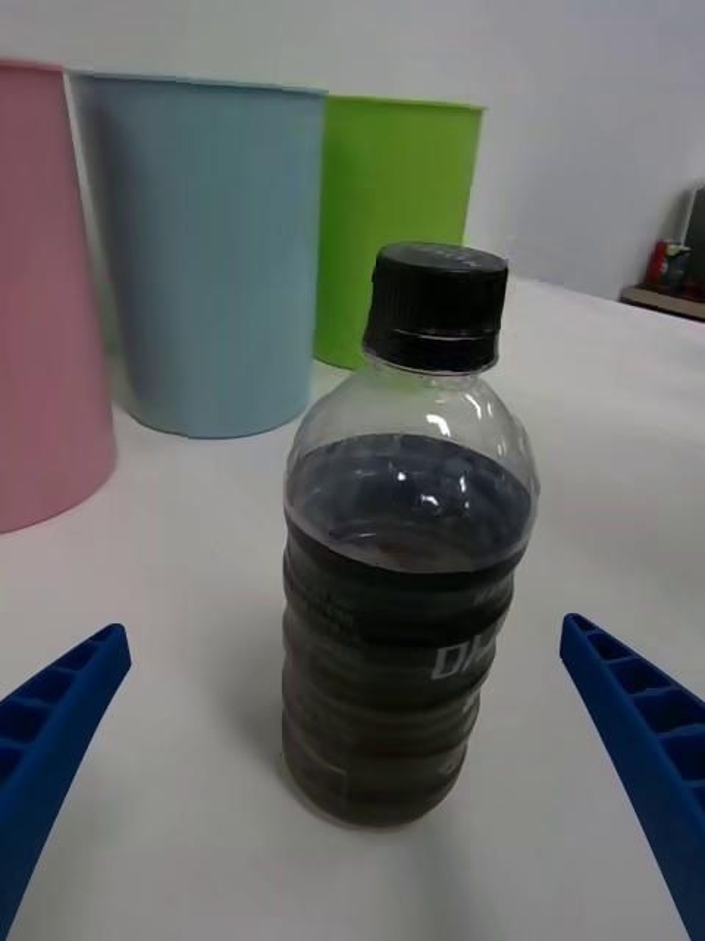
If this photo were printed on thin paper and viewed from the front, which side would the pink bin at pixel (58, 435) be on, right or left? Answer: Left.
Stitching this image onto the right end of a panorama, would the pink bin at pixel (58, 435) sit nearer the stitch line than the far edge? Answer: Yes.
